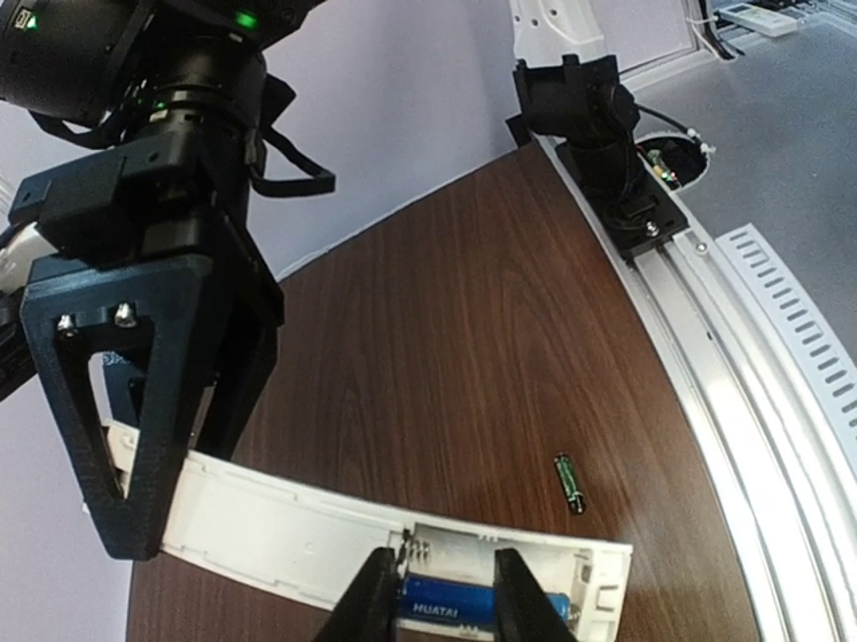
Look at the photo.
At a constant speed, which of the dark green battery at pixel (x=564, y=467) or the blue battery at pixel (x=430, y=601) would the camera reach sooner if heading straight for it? the blue battery
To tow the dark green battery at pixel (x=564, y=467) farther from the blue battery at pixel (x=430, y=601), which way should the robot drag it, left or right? right
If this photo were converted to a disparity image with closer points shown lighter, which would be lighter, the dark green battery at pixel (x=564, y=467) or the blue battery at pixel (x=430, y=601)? the blue battery
